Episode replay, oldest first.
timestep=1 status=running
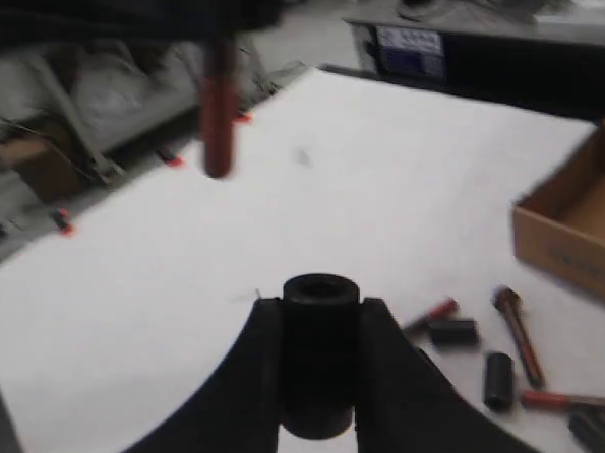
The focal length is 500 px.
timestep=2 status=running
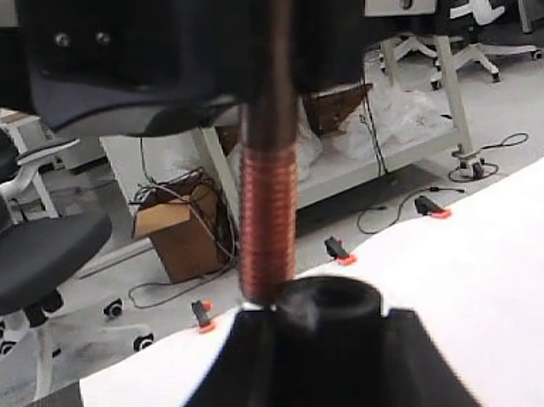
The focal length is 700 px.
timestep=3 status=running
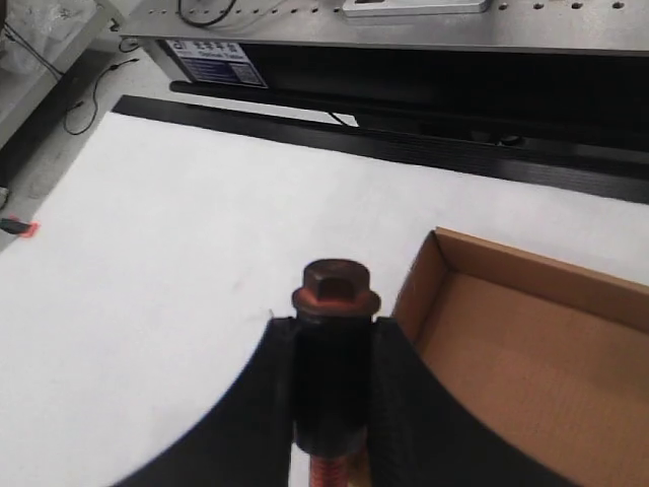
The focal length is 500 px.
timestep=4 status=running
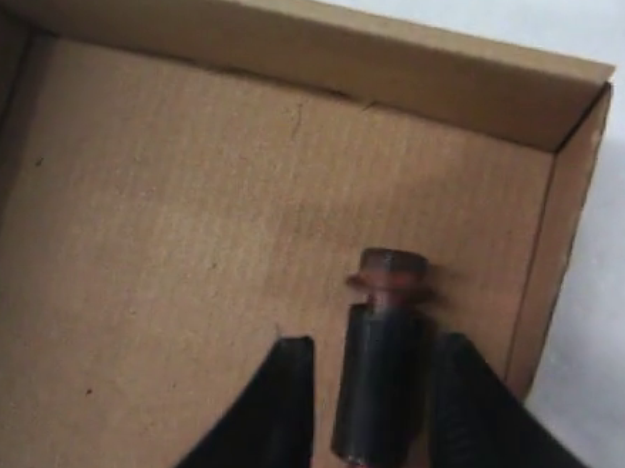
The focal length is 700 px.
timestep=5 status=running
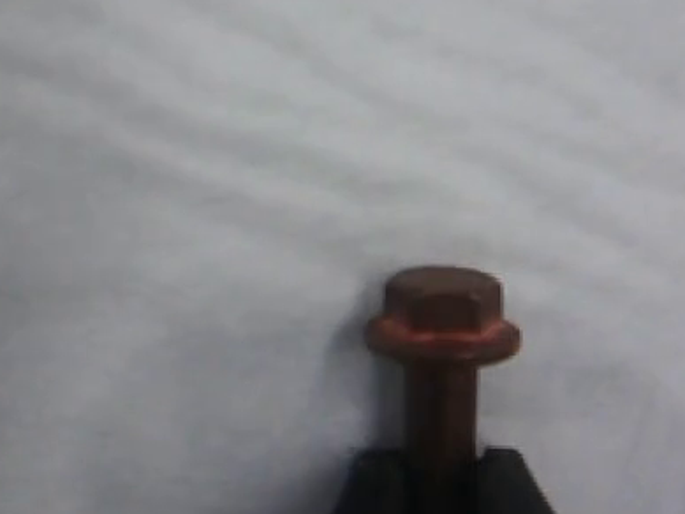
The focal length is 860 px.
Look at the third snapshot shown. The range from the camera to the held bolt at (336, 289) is 0.104 meters.
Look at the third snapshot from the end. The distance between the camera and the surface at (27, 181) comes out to 2.146 meters.
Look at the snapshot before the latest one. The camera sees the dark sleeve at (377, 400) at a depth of 0.168 meters.
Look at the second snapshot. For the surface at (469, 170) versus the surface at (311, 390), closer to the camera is the surface at (311, 390).
